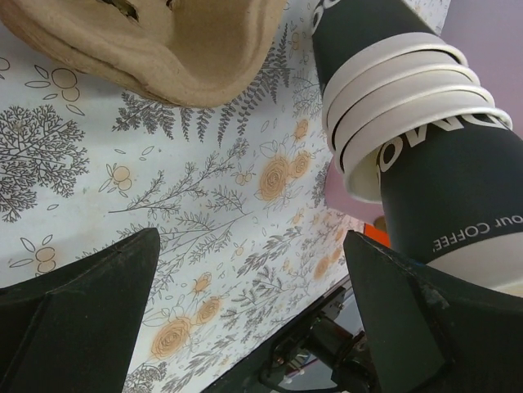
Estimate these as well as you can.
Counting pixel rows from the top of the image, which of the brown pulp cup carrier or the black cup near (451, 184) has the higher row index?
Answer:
the black cup
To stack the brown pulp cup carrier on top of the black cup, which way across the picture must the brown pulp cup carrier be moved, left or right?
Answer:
right
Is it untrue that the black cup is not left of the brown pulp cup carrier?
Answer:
no
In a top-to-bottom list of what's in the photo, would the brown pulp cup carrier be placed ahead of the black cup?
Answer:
yes
